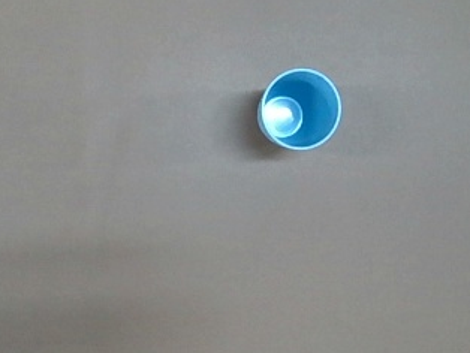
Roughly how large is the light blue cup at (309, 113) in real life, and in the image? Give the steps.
Actual size ~ 9.2 cm
Edges: (265, 91), (336, 127)
Size in pixels = sqrt((336 - 265)**2 + (127 - 91)**2) = 80 px
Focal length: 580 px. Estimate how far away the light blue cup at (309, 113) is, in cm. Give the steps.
Depth = focal length * actual size / size in pixels = 580 * 9.2 / 80 = 66.7 cm
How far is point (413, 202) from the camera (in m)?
0.680
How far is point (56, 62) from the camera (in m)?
0.664
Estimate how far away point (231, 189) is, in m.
0.678
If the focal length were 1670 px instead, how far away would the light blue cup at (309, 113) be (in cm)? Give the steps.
Depth = focal length * actual size / size in pixels = 1670 * 9.2 / 80 = 192.0 cm
